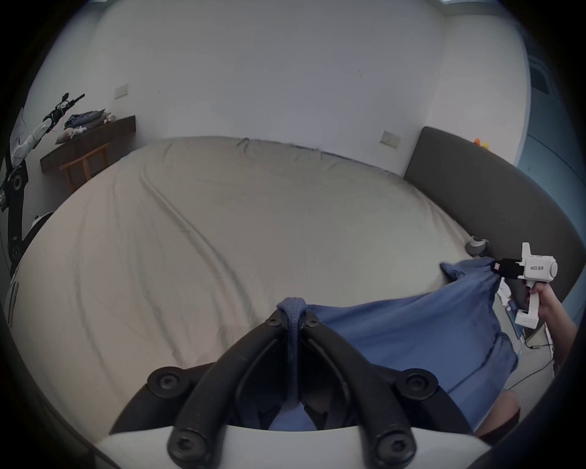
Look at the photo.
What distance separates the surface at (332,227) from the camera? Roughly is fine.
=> 436 mm
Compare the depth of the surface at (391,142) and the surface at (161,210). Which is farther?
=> the surface at (391,142)
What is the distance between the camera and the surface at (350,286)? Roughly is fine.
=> 300 mm
